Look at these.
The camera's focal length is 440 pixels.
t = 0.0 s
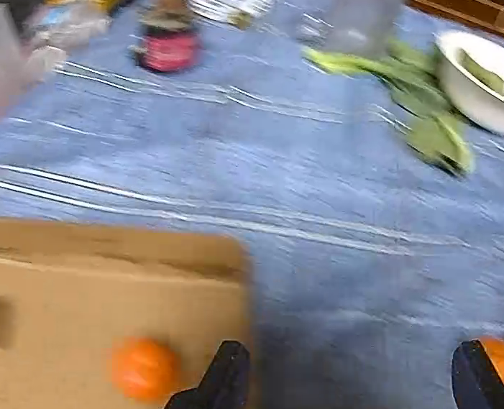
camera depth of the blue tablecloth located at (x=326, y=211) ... 32.0 cm.
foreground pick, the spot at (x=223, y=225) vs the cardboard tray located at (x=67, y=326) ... The cardboard tray located at (x=67, y=326).
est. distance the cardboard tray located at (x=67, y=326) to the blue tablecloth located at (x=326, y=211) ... 19.6 cm.
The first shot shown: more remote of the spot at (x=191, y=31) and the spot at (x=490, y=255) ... The spot at (x=191, y=31).
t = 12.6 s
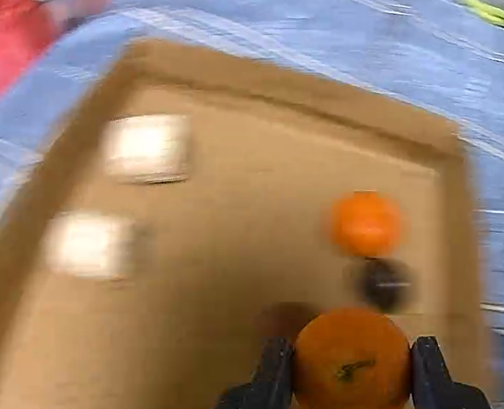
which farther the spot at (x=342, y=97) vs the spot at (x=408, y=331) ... The spot at (x=342, y=97).
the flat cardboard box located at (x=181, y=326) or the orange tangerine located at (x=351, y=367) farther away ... The flat cardboard box.
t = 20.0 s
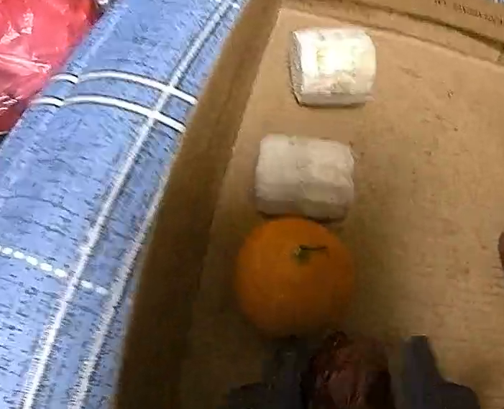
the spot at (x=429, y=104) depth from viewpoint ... 19.2 cm.
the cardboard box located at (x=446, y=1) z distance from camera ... 19.6 cm.
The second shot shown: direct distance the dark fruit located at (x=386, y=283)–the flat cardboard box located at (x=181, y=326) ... 9.2 cm.
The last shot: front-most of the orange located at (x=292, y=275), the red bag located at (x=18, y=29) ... The orange.
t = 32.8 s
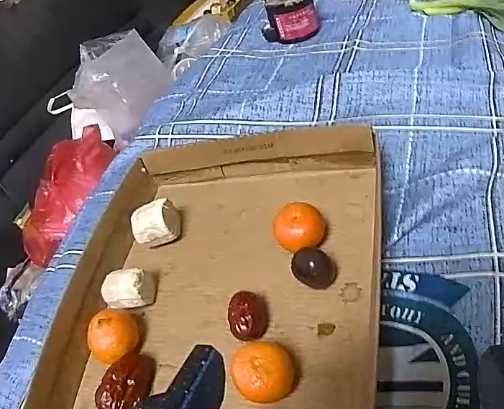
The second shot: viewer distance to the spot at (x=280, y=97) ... 25.1 cm.
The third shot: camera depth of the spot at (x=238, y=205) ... 15.9 cm.
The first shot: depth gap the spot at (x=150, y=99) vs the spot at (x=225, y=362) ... 29.8 cm.
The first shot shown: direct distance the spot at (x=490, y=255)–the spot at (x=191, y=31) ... 33.9 cm.
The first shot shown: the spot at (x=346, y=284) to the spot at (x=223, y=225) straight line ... 9.4 cm.
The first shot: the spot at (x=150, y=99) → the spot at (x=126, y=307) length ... 21.5 cm.
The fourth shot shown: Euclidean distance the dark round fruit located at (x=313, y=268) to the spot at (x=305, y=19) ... 35.0 cm.
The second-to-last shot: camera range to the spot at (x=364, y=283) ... 14.6 cm.
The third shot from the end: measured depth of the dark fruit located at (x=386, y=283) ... 18.7 cm.
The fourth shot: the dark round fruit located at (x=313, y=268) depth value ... 25.9 cm.
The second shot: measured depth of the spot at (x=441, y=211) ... 24.1 cm.
